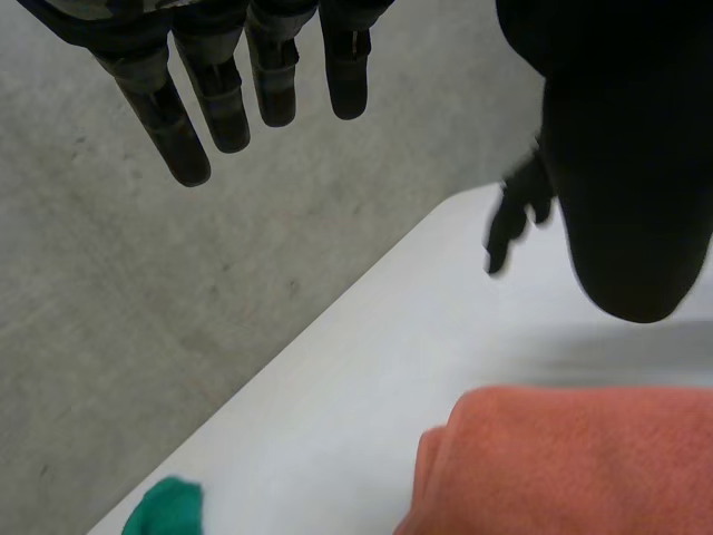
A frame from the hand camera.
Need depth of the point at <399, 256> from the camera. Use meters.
I'd say 0.826 m.
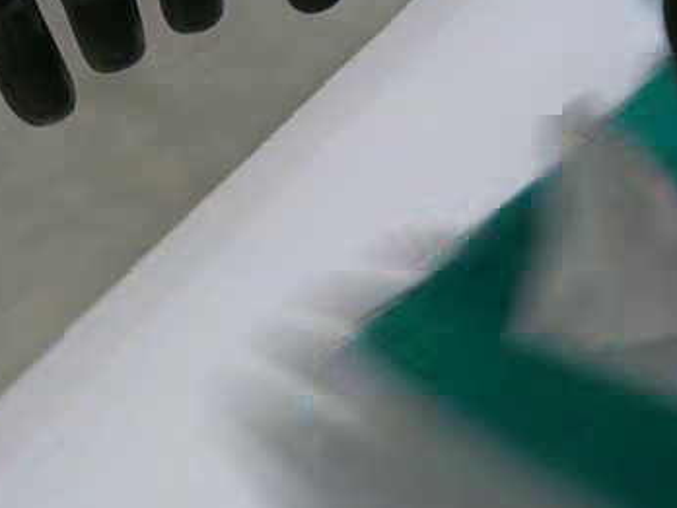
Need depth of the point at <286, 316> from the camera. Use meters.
I'd say 0.267 m.
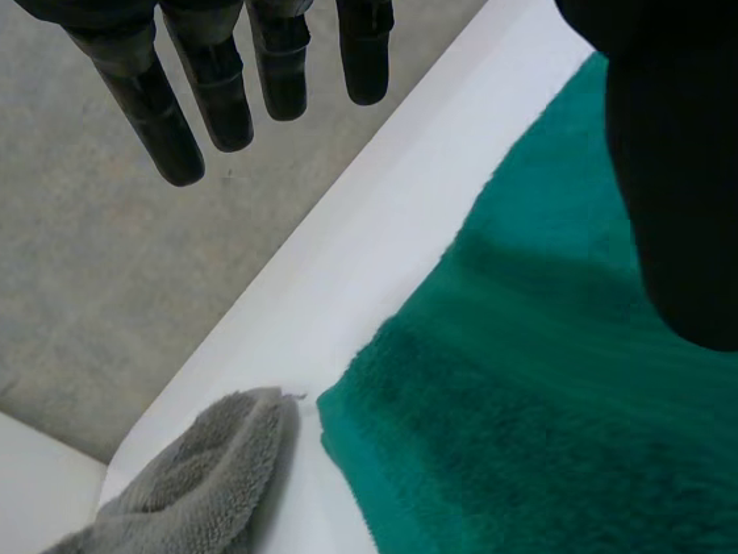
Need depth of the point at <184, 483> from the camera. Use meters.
I'd say 0.284 m.
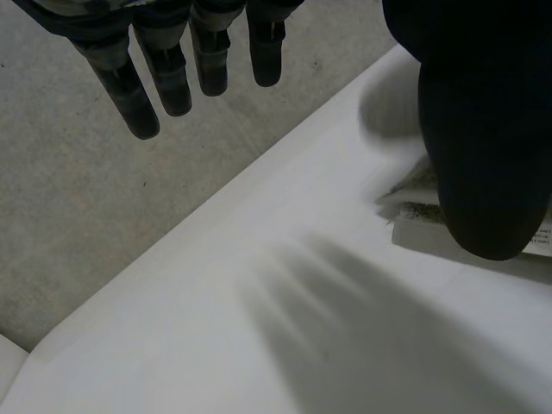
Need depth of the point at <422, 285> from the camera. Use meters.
I'd say 0.199 m.
